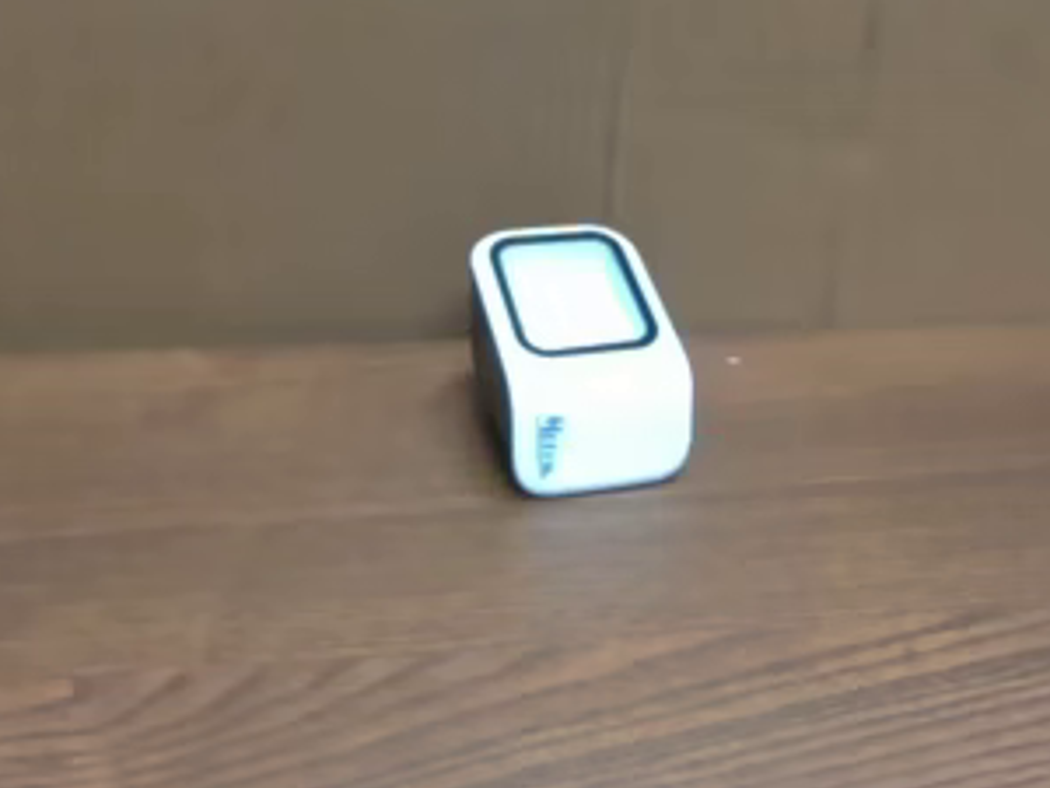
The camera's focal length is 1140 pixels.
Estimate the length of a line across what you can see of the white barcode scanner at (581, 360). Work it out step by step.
True size ≈ 13.6 cm
Edges: (565, 228), (597, 488)
Apparent size = sqrt((597 - 565)^2 + (488 - 228)^2) = 262 px
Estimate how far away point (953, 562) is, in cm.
51.1
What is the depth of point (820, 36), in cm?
64.4
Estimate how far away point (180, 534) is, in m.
0.504
